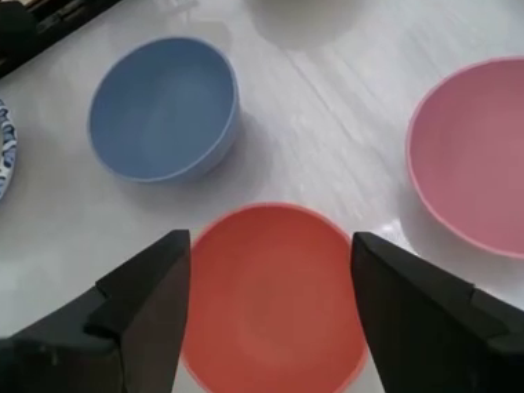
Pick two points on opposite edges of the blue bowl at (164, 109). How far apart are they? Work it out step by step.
Physical size ≈ 14.1 cm
Edges: (163, 39), (163, 181)
Size in pixels = 181 - 39 = 142 px
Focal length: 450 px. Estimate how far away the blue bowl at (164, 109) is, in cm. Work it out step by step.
Distance from the camera = focal length × physical size / size in pixels = 450 × 14.1 / 142 = 44.7 cm
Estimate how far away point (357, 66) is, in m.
0.458
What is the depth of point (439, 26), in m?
0.447
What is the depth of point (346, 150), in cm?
43.1
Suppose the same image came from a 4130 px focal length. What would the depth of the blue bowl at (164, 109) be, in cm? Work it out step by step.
Distance from the camera = focal length × physical size / size in pixels = 4130 × 14.1 / 142 = 410.1 cm
